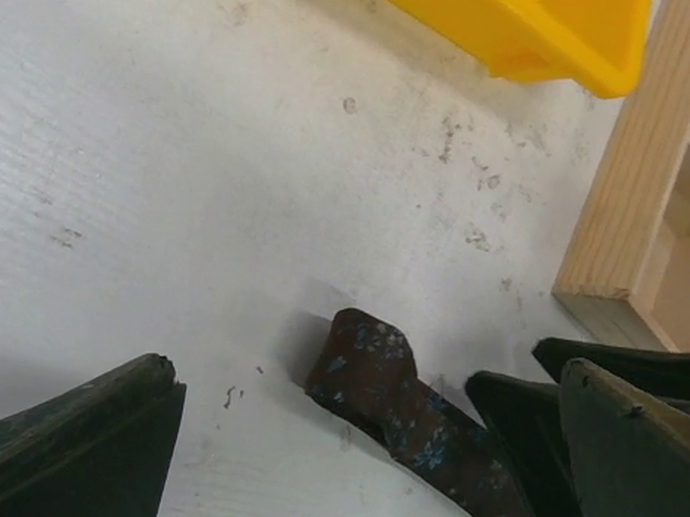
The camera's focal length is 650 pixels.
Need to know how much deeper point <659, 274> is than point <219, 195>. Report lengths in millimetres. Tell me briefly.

205 mm farther.

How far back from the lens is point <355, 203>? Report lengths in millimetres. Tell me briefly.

Estimated at 283 mm.

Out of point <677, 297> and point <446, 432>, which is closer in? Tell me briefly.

Point <446, 432> is nearer.

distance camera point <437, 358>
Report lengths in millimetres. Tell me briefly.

It's about 318 mm away.

